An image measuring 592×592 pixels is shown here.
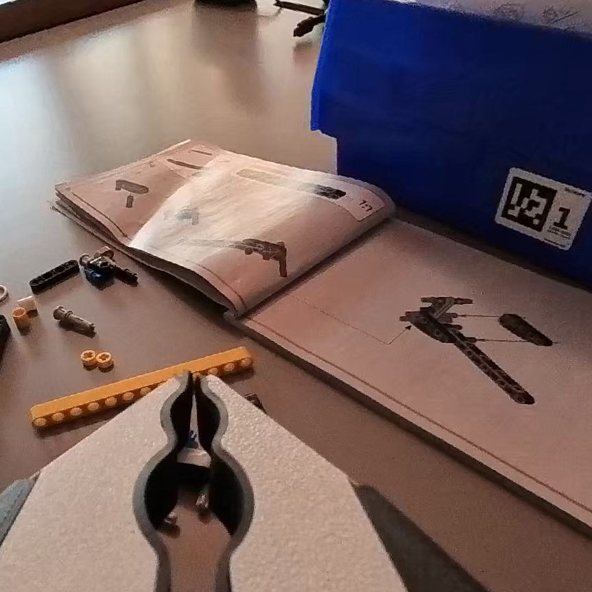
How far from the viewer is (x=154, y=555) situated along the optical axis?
72 mm

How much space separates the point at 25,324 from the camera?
0.892ft

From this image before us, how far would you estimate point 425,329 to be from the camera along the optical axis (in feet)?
0.908

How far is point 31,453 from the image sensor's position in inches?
8.25

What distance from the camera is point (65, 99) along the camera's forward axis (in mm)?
526

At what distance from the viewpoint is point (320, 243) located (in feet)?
1.032

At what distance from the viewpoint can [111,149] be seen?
17.49 inches

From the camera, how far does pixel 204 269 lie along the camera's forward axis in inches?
11.19
